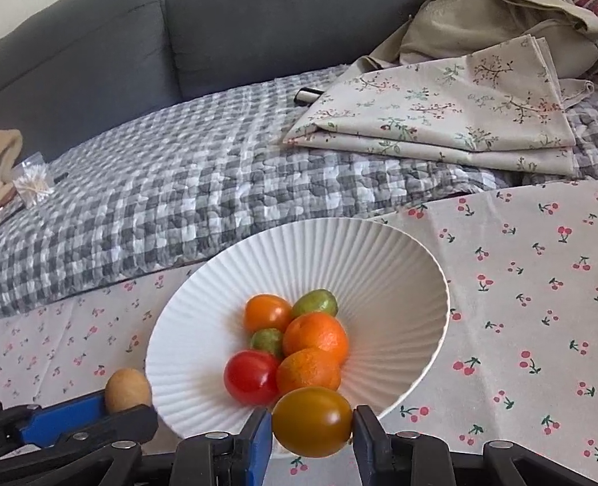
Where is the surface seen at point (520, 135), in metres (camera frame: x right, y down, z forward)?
(0.220, -0.117, 0.382)

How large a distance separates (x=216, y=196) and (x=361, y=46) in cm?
49.3

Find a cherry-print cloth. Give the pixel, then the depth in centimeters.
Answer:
[570, 354], 23.2 centimeters

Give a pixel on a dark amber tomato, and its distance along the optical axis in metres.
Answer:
(312, 421), 0.126 metres

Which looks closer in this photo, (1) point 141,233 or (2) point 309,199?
(2) point 309,199

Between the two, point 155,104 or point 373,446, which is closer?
point 373,446

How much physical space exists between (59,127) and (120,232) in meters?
0.67

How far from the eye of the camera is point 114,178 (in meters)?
0.56

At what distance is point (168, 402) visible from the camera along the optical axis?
255 mm

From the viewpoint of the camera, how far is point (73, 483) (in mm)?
68

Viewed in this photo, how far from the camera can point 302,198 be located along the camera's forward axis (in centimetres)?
41.9

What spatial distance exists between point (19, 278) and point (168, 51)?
63.4 cm

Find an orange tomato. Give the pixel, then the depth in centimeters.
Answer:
(266, 312), 30.7 centimeters

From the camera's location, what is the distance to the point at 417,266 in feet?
0.96

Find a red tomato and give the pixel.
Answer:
[252,377]

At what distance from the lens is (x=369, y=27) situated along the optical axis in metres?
0.74

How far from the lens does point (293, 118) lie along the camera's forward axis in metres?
0.57

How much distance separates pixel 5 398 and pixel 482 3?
0.83m

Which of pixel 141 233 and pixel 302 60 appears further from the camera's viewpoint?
pixel 302 60

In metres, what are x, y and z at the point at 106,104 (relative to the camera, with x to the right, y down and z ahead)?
(-0.448, -0.341, 0.899)

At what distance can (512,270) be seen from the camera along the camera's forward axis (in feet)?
1.01
